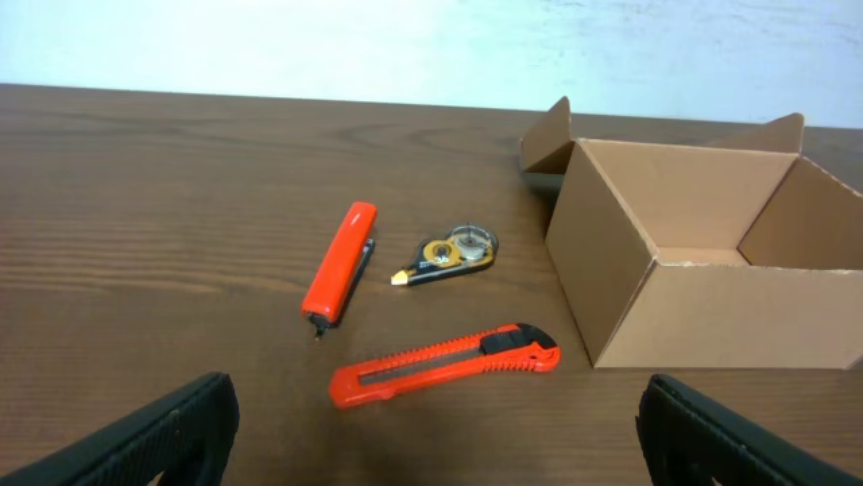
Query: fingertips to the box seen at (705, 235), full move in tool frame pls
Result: Right: 24.5 centimetres, down: 9.4 centimetres, forward: 28.6 centimetres
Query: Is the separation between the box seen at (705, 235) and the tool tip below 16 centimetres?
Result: No
